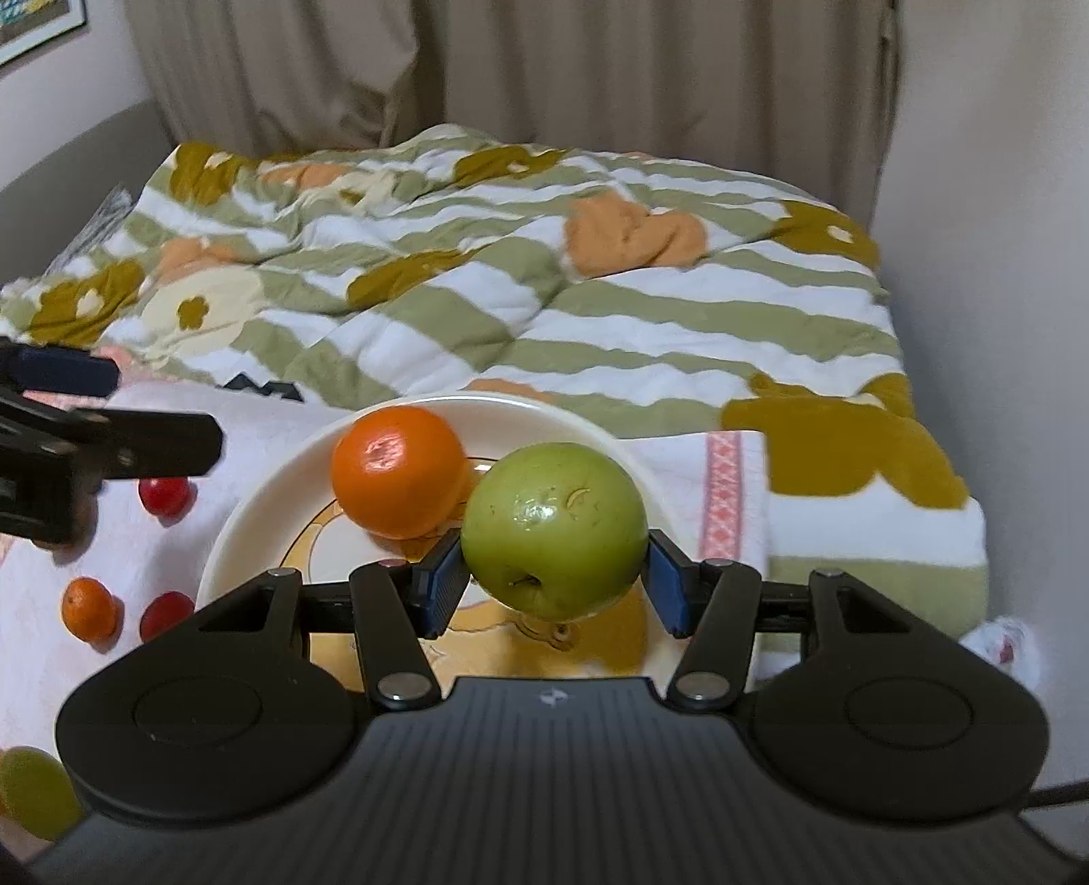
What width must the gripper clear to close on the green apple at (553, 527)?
roughly 4.6 cm
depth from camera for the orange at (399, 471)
Roughly 19.3 cm from the viewpoint.
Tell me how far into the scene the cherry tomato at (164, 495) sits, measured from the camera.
Maybe 22.1 cm.
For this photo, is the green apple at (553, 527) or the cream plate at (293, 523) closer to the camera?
The green apple, it seems.
